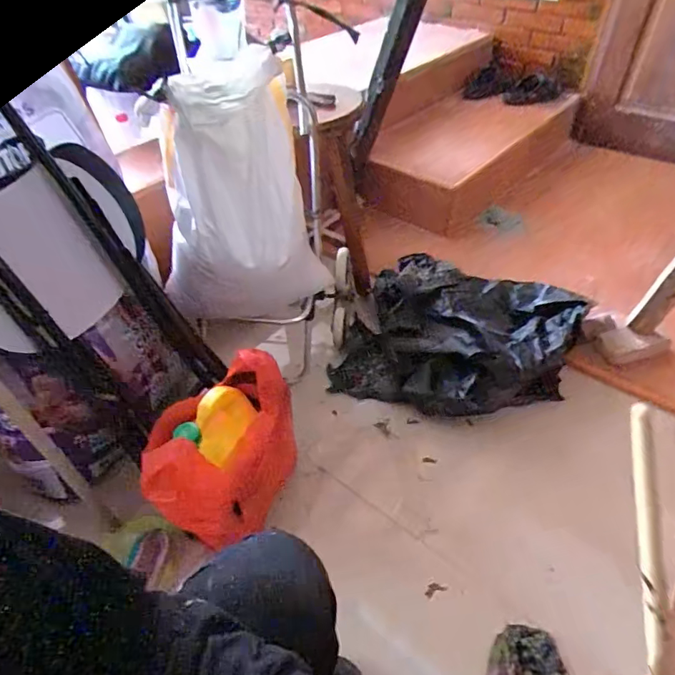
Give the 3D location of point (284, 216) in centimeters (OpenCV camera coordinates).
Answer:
(-11.0, -25.0, 103.1)

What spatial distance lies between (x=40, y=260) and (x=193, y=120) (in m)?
0.337

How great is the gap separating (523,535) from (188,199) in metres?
0.858

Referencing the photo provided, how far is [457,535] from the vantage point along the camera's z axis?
904 mm

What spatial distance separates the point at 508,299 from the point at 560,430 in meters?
0.408

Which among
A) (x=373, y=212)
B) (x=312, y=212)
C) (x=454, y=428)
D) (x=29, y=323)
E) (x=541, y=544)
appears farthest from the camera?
(x=373, y=212)

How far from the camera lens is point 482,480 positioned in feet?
3.124

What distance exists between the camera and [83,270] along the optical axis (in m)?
0.824

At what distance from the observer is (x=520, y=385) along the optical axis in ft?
3.545

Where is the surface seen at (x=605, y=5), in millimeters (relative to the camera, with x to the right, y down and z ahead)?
(918, -1139, 1711)

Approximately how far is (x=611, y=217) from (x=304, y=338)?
1.218m

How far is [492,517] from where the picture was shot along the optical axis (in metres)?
0.901

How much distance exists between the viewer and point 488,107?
1872mm

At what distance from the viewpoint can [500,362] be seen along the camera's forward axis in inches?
41.90

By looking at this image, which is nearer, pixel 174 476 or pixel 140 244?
pixel 174 476

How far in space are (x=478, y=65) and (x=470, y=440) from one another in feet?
4.858

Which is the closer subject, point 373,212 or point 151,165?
point 151,165

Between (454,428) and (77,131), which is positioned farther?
(454,428)

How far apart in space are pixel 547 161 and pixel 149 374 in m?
1.605

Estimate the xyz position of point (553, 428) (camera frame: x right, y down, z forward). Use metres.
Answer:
(0.428, 0.180, 0.987)

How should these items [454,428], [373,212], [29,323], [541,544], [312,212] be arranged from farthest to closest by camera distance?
1. [373,212]
2. [312,212]
3. [454,428]
4. [541,544]
5. [29,323]

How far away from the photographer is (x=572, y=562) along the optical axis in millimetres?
825

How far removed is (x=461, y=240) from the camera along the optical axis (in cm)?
176.9
